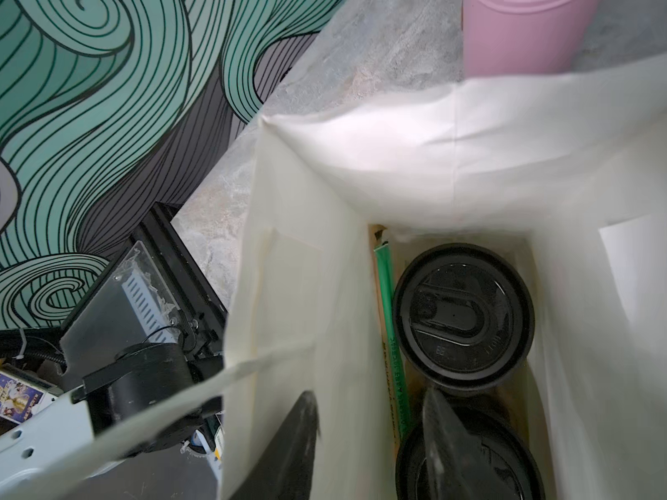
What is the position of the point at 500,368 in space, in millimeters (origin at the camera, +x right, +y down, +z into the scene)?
(99, 66, 157)

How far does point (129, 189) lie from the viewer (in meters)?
0.485

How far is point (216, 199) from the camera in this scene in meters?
0.470

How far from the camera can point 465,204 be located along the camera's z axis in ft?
0.435

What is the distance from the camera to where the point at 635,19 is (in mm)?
259

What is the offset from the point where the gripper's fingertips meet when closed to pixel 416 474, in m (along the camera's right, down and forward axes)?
(0.037, 0.073, 0.065)

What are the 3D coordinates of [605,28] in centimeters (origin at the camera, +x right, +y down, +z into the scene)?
(29.9, -22.9, 27.0)

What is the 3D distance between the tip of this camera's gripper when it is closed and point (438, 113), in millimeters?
89

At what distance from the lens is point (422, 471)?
2.78 inches

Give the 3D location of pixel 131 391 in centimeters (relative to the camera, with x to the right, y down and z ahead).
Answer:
(-16.7, 11.1, 26.2)

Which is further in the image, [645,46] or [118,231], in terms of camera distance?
[118,231]

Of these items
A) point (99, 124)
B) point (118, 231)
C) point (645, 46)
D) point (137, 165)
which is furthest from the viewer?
point (118, 231)

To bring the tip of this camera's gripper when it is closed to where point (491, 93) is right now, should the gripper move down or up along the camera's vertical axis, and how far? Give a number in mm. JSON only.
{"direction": "up", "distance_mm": 87}

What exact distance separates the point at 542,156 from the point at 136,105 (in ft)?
1.630

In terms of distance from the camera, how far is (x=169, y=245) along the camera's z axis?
0.495 meters

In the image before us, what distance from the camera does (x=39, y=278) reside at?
1.623 ft

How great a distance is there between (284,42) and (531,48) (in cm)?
39.7

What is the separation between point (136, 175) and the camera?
18.86 inches

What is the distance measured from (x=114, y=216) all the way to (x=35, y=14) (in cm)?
25.1

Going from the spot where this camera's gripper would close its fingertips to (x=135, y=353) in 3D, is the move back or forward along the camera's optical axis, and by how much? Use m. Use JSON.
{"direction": "forward", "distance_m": 0.190}

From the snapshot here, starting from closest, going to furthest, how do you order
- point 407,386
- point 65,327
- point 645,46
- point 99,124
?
point 407,386 → point 645,46 → point 99,124 → point 65,327

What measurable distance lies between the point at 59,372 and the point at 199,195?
375 mm

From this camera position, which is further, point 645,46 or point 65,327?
point 65,327

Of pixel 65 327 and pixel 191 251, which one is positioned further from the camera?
pixel 65 327

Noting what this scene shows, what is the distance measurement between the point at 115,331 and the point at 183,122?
335 millimetres

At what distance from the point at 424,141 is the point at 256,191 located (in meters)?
0.055

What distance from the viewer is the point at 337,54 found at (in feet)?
1.373
